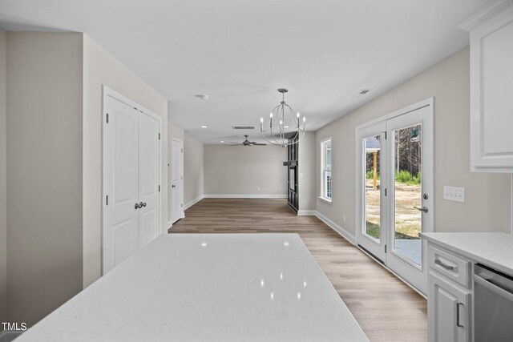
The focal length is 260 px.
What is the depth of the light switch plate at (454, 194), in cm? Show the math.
Edge pixels: (443, 194), (464, 194)
True span ≈ 18.9 cm
Apparent span = 464 - 443 = 21 px
Distance = focal length * true span / apparent span = 260 * 18.9 / 21 = 234.0 cm
